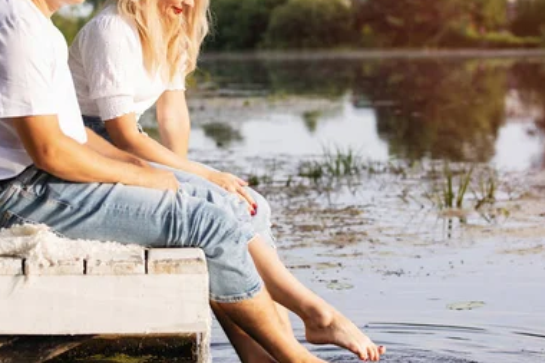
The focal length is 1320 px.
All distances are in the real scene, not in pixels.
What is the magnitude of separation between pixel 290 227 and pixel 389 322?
254 centimetres

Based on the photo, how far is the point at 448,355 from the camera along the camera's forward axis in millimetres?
4730

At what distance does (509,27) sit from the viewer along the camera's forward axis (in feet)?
220

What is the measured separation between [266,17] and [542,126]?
193 feet

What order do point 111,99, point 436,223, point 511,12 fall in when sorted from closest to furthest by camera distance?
point 111,99 < point 436,223 < point 511,12

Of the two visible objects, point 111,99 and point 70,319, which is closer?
point 70,319

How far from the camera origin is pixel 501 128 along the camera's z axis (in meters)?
15.2

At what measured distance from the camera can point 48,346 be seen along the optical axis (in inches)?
145

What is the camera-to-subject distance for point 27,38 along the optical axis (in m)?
3.64

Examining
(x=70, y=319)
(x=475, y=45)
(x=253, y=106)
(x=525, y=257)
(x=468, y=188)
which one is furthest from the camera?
(x=475, y=45)

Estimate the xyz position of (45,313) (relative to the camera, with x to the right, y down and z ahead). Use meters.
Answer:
(-0.61, 0.36, 3.58)

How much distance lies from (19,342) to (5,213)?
39 centimetres

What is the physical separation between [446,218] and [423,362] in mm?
3421

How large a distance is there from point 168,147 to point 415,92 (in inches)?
764

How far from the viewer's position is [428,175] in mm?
10380

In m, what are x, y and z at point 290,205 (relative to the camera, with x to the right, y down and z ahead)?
(0.12, 0.16, 8.72)

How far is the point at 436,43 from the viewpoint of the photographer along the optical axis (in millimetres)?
63298

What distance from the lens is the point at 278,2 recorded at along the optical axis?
7403cm

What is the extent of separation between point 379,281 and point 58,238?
268cm

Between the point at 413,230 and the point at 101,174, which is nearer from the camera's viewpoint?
the point at 101,174

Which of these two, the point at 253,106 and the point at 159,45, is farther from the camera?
the point at 253,106

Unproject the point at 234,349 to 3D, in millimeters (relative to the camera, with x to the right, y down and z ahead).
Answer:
(-128, 565, 4473)

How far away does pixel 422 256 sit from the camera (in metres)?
6.75
